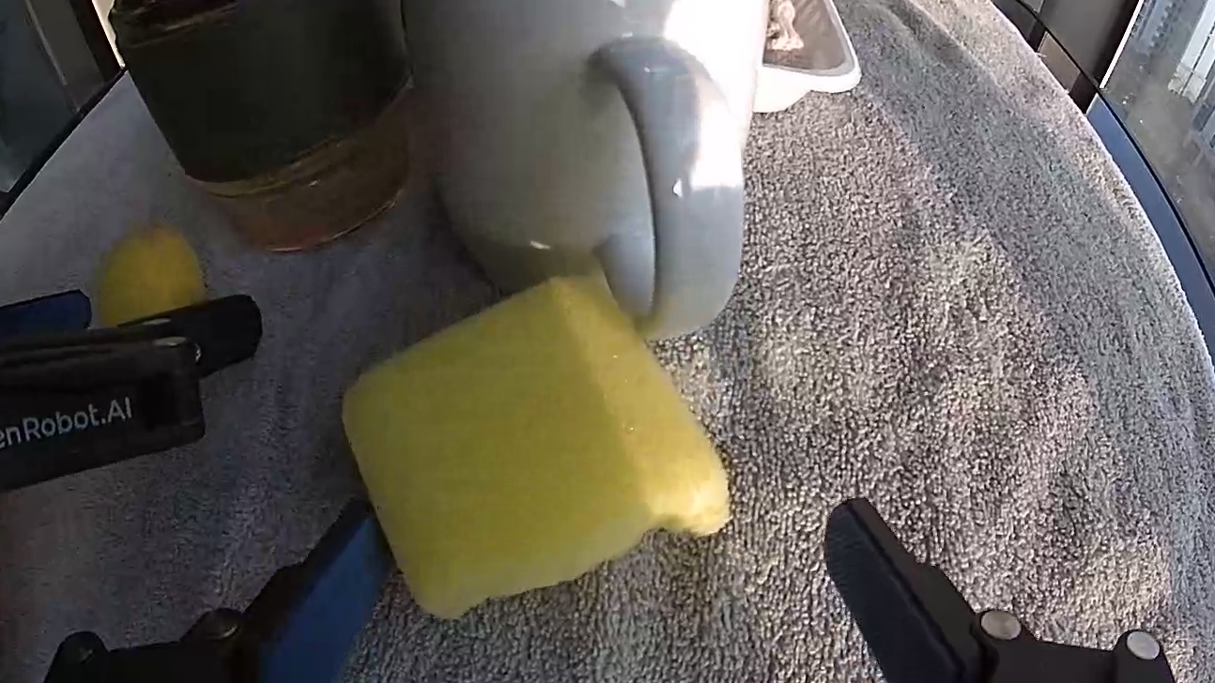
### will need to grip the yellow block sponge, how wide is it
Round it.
Approximately 0.06 meters

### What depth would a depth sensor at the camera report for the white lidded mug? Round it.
Approximately 0.10 meters

